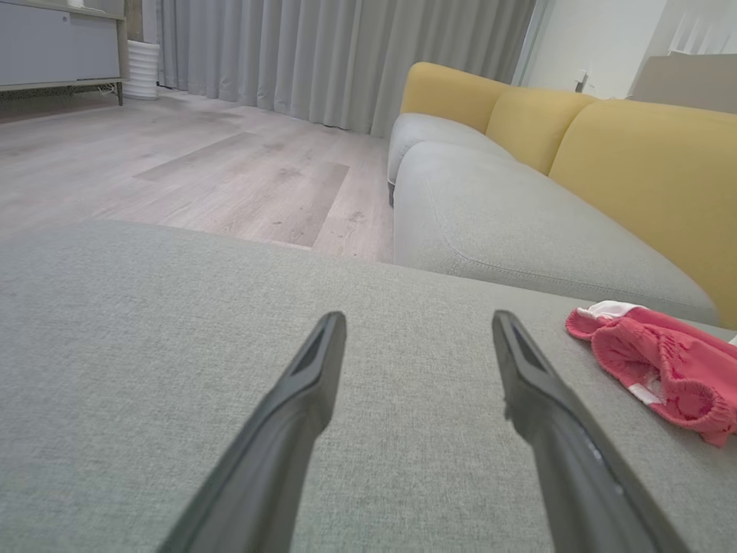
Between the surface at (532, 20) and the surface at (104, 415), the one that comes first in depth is the surface at (104, 415).
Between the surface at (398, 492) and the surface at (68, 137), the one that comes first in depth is the surface at (398, 492).
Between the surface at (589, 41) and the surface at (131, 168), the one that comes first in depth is the surface at (131, 168).
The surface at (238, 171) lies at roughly 1.77 m from the camera.
